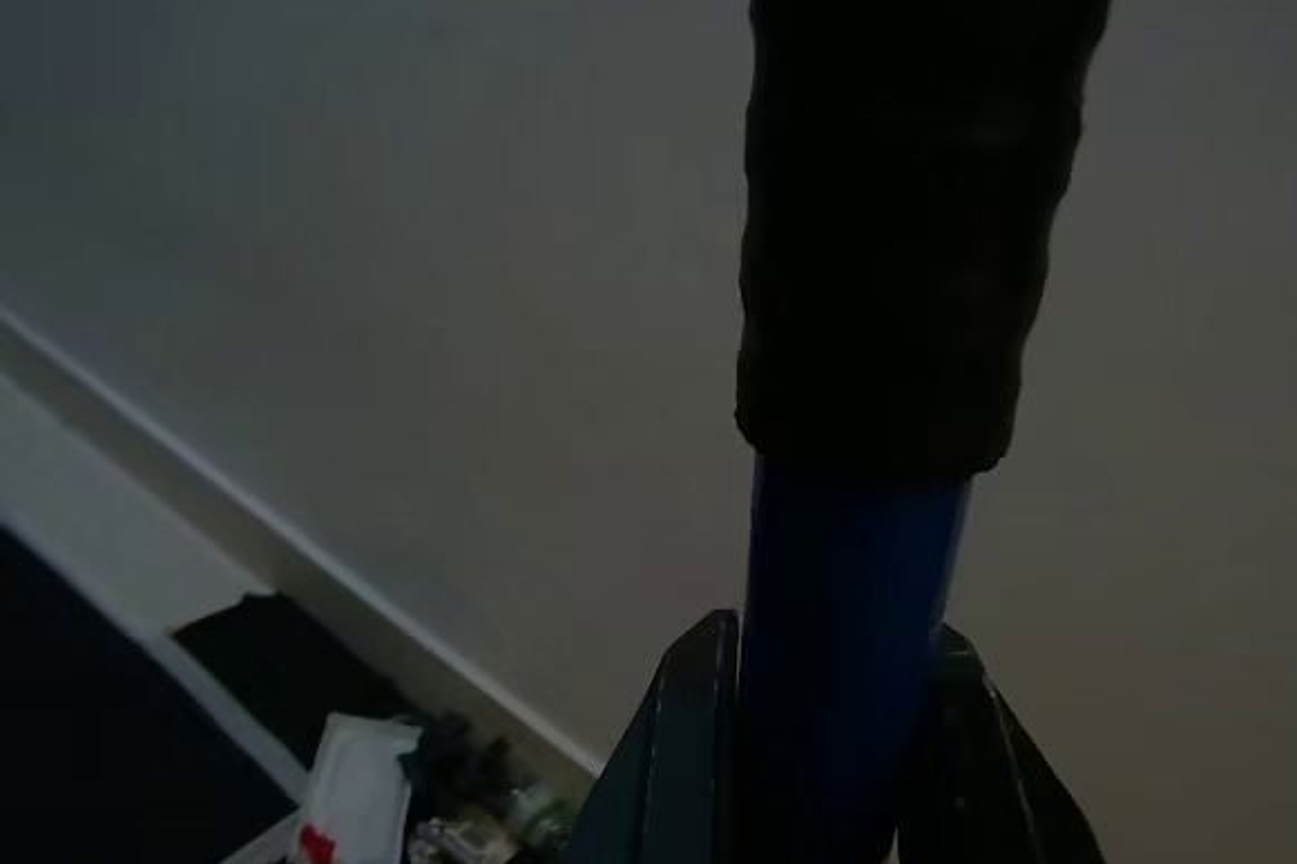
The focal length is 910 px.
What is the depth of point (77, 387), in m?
1.208
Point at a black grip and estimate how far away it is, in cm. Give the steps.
Pixel: (851, 99)
Edges: (748, 193), (1056, 205)
Size in pixels = sqrt((1056 - 748)^2 + (205 - 193)^2) = 308 px
Physical size ≈ 2.1 cm
Distance from the camera = focal length * physical size / size in pixels = 910 * 2.1 / 308 = 6.2 cm
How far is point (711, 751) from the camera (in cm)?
7.5
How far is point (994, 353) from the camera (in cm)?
6.2
